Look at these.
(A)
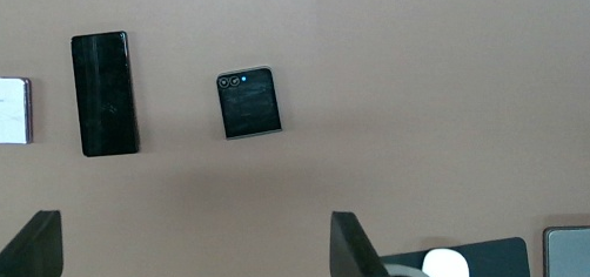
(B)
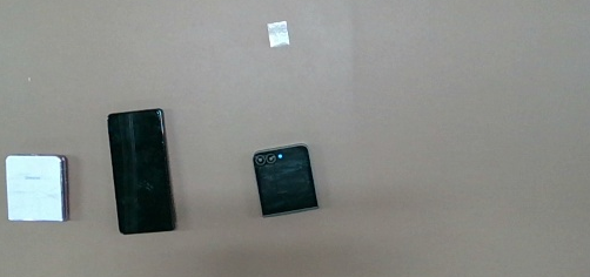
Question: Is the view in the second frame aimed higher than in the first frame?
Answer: yes

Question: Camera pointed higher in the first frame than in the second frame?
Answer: no

